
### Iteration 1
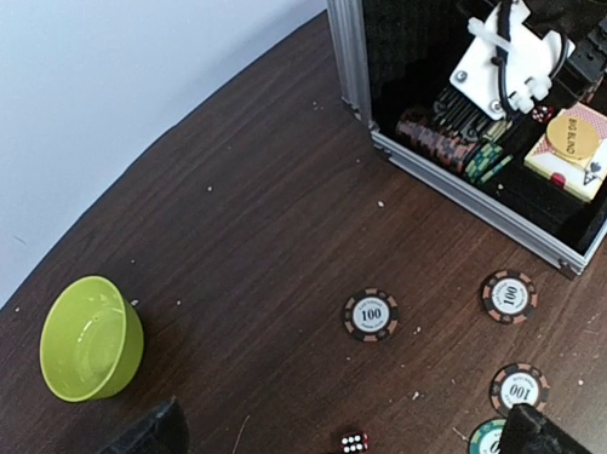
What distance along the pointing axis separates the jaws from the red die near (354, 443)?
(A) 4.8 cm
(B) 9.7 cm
(B)
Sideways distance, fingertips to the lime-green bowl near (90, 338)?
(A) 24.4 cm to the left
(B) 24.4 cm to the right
(A)

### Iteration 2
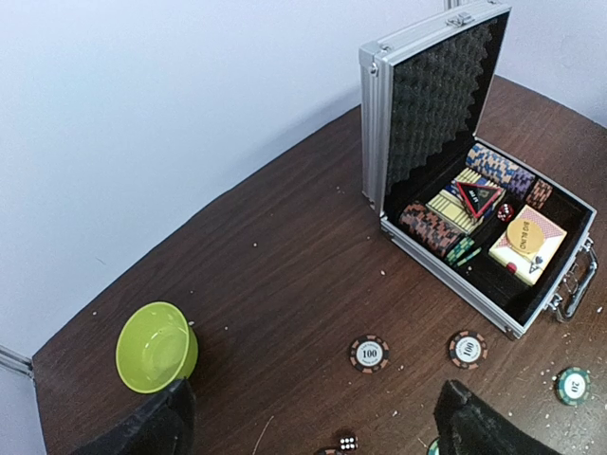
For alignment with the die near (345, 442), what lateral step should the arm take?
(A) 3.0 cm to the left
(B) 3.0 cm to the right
(B)

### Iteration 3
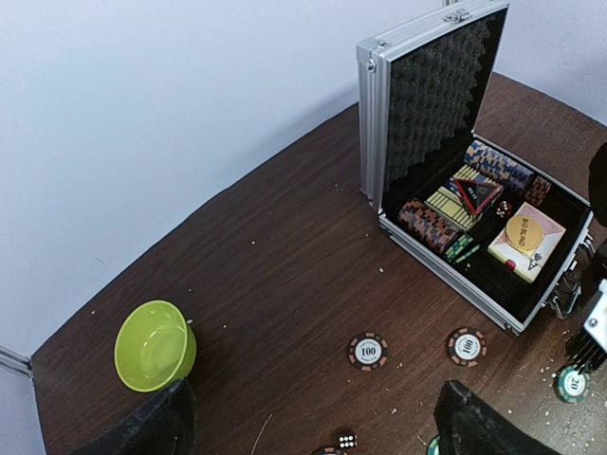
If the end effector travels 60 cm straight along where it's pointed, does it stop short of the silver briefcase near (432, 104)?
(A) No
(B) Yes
(A)

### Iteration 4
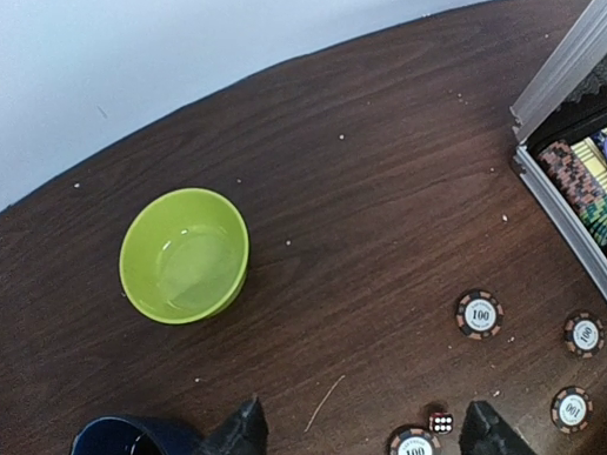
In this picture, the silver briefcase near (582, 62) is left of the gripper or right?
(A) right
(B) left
(A)

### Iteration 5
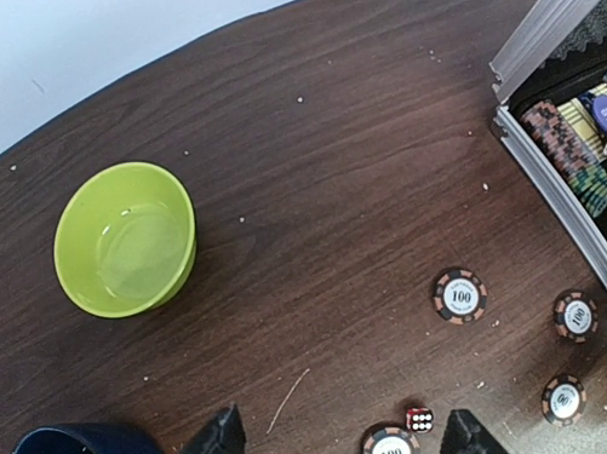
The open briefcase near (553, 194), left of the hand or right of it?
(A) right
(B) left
(A)
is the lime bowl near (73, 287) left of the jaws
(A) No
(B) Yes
(B)
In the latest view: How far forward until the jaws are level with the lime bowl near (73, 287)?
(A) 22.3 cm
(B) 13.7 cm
(B)
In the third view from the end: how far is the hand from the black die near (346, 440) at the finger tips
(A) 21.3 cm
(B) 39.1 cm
(A)
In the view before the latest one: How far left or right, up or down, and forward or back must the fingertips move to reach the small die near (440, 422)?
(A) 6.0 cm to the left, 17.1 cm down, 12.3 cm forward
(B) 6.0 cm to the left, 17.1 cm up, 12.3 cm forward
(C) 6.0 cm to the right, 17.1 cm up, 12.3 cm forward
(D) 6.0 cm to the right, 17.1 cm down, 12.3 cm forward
(D)
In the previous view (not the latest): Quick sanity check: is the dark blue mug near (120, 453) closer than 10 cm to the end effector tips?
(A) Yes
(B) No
(B)
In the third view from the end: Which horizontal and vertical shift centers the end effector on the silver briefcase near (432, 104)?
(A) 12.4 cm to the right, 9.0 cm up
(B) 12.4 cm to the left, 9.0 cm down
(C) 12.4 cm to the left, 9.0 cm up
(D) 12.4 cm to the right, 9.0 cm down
(A)
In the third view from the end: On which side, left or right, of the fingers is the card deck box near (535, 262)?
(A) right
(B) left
(A)
